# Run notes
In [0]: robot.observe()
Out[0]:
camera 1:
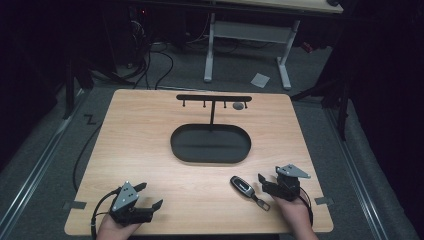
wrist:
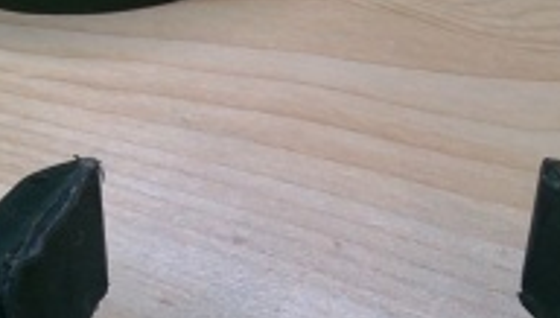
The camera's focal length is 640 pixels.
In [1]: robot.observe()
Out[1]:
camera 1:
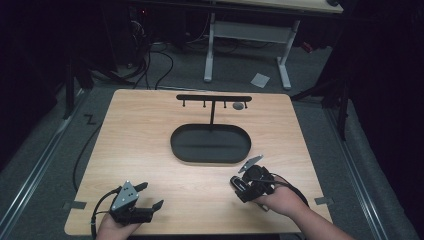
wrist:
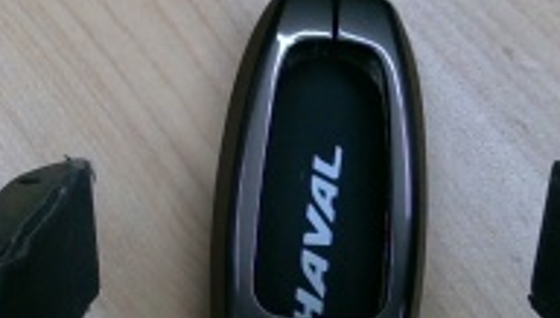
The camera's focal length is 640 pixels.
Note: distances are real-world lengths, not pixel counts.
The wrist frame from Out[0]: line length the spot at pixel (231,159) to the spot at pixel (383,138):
3.5cm
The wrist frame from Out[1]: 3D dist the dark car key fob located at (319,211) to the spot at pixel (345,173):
0.9cm
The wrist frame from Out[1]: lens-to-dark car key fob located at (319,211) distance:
12.4cm
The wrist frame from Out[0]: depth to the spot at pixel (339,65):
15.9cm
